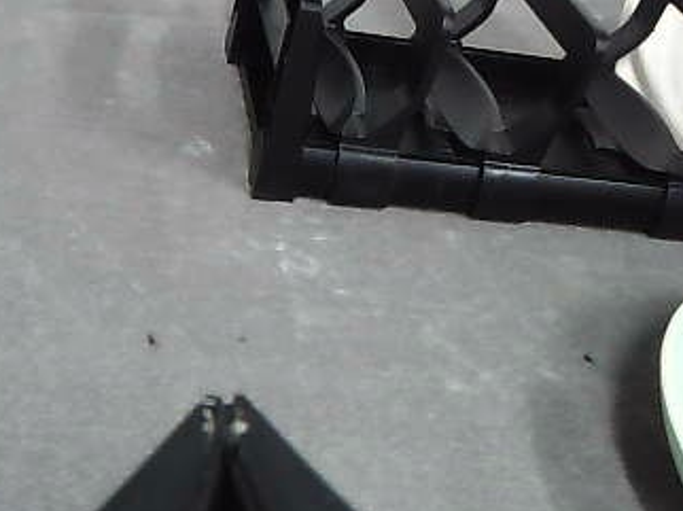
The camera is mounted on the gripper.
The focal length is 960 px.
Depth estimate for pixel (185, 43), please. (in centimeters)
Pixel (185, 43) appears at a camera distance of 43.4 cm.
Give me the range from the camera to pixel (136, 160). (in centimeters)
The depth of pixel (136, 160) is 35.3 cm.
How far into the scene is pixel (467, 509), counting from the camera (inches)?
Seen from the camera, pixel (467, 509) lies at a depth of 10.5 in.
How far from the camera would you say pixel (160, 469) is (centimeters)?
Seen from the camera, pixel (160, 469) lies at a depth of 10.5 cm.
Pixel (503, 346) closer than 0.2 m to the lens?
no
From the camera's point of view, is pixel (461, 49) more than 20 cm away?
yes
